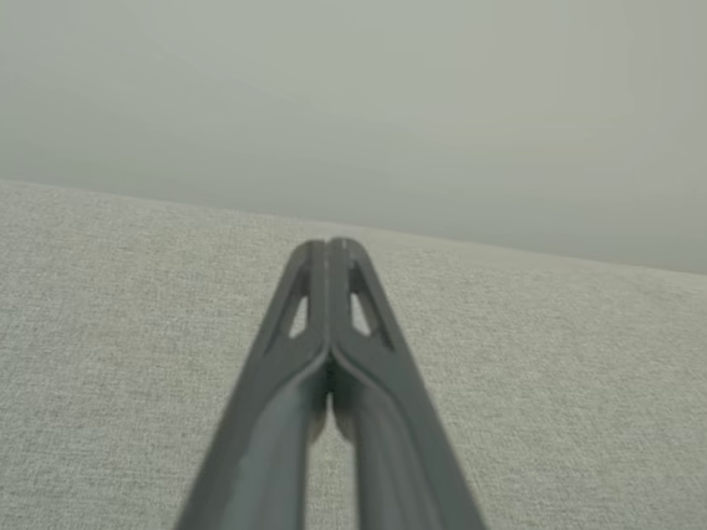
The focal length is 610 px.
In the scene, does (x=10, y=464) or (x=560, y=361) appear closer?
(x=10, y=464)

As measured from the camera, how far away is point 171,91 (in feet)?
2.03

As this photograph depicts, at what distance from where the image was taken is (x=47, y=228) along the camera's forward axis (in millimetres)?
368

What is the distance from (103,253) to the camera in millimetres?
354

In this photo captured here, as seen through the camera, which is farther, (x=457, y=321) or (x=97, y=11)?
(x=97, y=11)

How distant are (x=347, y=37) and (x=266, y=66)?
0.291 ft

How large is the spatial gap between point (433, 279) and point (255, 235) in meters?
0.13

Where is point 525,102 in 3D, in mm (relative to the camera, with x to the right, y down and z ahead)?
(188, -179, 665)

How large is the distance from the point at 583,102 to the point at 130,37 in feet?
1.60

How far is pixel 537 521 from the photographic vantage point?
26.9 centimetres

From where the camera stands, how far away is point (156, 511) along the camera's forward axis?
228mm

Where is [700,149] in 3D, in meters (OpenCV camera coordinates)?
(0.400, -0.134, 0.718)

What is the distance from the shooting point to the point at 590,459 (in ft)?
1.00

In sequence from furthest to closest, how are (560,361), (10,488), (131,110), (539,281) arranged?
(131,110)
(539,281)
(560,361)
(10,488)

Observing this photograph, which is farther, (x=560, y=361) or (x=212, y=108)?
(x=212, y=108)

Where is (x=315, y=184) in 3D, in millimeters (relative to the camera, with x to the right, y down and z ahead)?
(-44, -95, 700)

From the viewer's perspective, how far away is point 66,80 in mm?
602

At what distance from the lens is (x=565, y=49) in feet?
2.08

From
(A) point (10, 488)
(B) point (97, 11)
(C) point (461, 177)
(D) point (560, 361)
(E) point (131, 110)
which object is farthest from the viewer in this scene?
(C) point (461, 177)

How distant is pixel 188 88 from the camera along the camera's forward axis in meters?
0.62

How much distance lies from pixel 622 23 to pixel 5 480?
66.1 centimetres

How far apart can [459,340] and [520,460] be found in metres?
0.08

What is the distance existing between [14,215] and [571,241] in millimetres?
635
